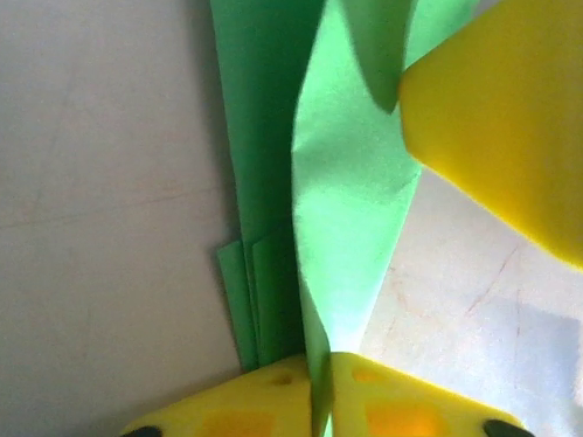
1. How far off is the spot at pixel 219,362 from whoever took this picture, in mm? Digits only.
81
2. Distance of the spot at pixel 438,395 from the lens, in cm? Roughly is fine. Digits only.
7
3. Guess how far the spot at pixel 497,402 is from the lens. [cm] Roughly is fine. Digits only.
17
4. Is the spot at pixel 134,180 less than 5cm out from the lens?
No.
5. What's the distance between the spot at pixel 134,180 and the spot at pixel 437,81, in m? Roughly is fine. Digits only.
0.05
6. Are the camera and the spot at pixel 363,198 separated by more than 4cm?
Yes.
